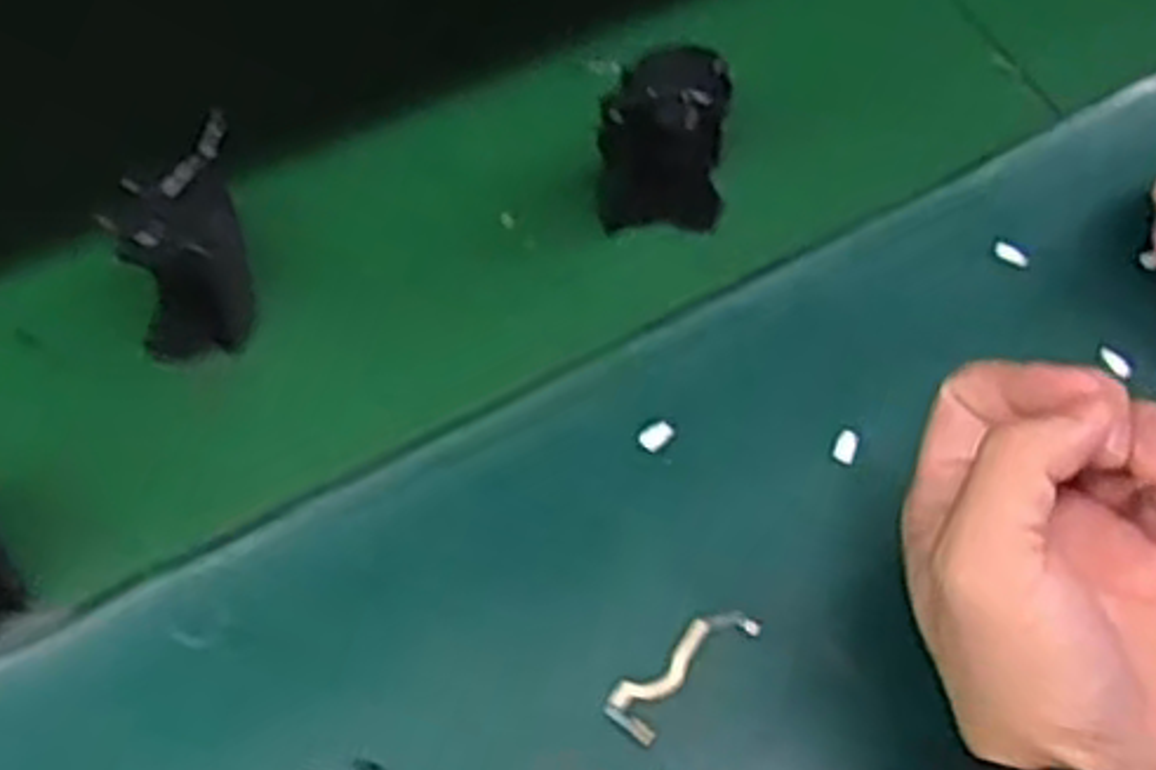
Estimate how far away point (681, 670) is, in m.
0.452
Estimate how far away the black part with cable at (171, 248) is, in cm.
49.4
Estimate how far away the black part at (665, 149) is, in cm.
53.6
